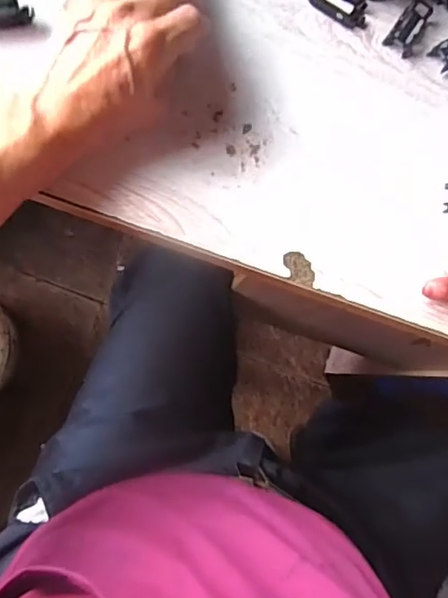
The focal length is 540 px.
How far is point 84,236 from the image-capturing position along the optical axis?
1098 mm

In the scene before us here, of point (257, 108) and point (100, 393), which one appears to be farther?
point (100, 393)

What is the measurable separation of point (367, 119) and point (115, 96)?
189mm

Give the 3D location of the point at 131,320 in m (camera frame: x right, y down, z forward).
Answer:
(-0.105, 0.024, 0.598)

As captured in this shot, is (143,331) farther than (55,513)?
Yes

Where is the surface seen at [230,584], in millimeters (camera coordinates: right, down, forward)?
(2, 165, 320)

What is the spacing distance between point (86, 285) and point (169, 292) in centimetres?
56.2

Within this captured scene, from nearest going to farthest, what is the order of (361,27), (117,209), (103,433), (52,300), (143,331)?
(117,209) → (361,27) → (103,433) → (143,331) → (52,300)

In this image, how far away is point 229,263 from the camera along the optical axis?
38.3 centimetres

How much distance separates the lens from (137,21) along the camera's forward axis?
31.0cm

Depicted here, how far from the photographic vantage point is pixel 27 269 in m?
1.101

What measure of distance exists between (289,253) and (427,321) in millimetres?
105

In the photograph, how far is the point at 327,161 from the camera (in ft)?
1.301

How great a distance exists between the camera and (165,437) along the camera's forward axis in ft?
1.734

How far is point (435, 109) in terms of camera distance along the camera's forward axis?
16.38 inches

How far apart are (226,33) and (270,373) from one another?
832mm

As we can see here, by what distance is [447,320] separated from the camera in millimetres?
394

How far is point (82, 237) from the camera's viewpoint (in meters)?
1.097

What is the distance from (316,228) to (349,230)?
0.075 feet

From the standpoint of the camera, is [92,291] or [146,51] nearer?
[146,51]

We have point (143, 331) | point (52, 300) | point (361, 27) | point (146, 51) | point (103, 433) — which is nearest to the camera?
point (146, 51)

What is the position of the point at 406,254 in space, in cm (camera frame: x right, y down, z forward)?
(12.5, -3.2, 39.3)

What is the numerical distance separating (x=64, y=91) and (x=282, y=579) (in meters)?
0.327
